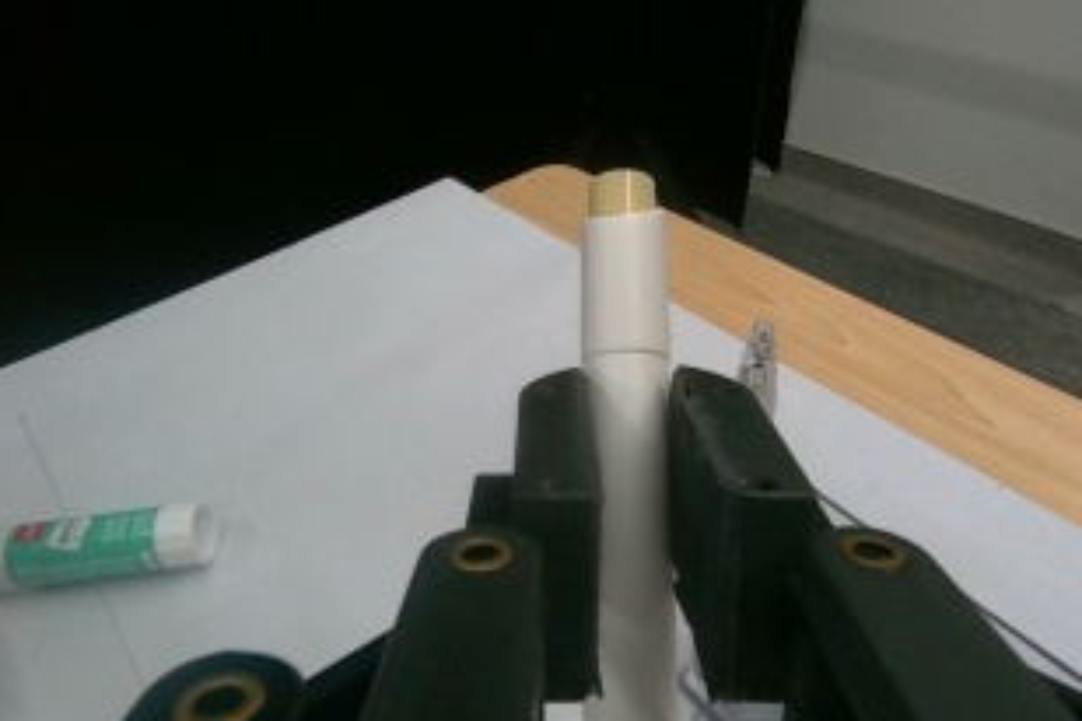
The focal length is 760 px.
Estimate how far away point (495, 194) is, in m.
0.554
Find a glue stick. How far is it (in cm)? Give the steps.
Location: (85, 547)
Opposite edges: (84, 515), (93, 577)
Size in pixels = sqrt((93 - 84)**2 + (577 - 515)**2) = 63 px
Real size ~ 2.4 cm
Depth = focal length * real size / size in pixels = 760 * 2.4 / 63 = 29.0 cm
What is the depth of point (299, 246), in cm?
47.4
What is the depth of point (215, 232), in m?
0.887
